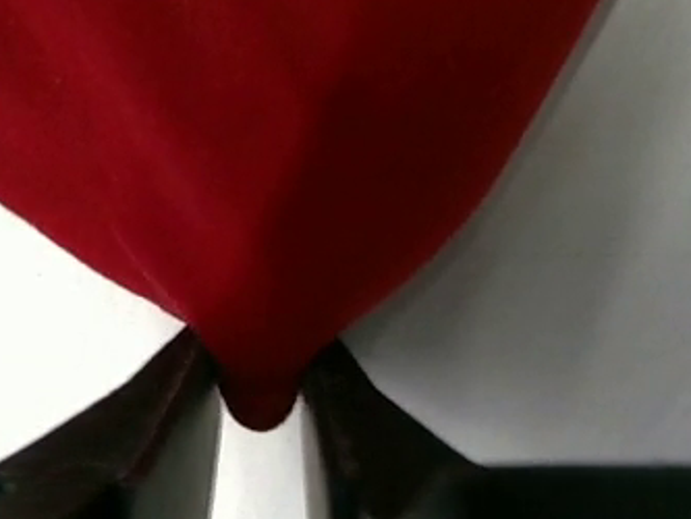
Give me the range from the camera to the spot at pixel (28, 135). I need it in centimeters. Roughly is fine.
14 centimeters
What's the camera depth reading for the spot at pixel (671, 162), in centimeters? Roughly is fine.
11 centimeters
The spot at pixel (687, 171) closer than 20 centimeters to the lens? Reply YES or NO.
YES
Which object, the spot at pixel (443, 434) or the spot at pixel (374, 79), has more distance to the camera?
The spot at pixel (443, 434)
From the camera, how far is the spot at pixel (42, 142), in centimeters? Roughly is fine.
14 centimeters
So how far away from us is the spot at pixel (202, 341) in this picture, in centimeters? Roughly is fine.
13 centimeters
Distance between the spot at pixel (42, 142) and the spot at pixel (374, 79) please
I need it in centimeters. Roughly is fine.
6 centimeters
